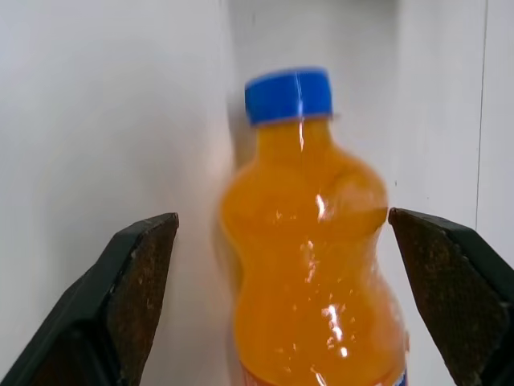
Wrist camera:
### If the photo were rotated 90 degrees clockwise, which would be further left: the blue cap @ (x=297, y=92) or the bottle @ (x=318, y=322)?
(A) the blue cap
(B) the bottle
B

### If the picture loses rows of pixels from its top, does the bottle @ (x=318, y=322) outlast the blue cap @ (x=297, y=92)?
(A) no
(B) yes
B

